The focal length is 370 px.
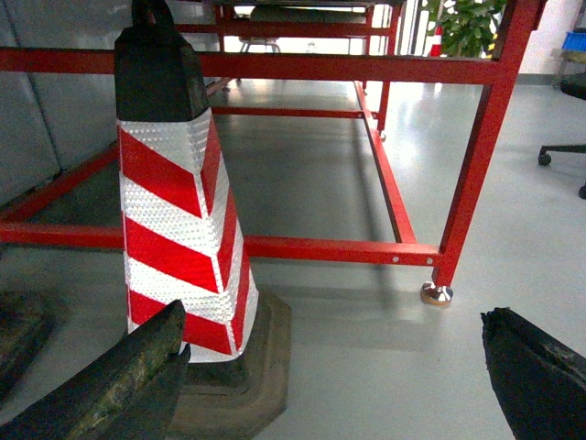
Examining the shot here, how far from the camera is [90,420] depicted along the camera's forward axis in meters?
0.060

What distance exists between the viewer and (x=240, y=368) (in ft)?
2.139

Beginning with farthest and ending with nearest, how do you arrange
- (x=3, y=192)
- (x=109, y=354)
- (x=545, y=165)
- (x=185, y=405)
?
(x=545, y=165), (x=3, y=192), (x=185, y=405), (x=109, y=354)

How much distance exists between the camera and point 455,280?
969 mm

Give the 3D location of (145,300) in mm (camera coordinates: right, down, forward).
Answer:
(-245, 115, 577)

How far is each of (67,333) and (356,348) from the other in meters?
0.632

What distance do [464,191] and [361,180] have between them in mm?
790

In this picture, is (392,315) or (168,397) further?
(392,315)

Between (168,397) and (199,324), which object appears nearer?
(168,397)

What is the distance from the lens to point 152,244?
1.757 feet

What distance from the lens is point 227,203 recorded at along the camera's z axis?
1.977 feet

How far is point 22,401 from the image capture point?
0.662 meters

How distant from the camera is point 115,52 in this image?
17.36 inches

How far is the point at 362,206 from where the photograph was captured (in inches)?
51.33

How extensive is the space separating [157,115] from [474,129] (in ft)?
1.863

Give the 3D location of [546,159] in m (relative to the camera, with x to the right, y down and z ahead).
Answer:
(1.158, -0.319, 1.716)

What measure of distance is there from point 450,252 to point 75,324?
0.860m
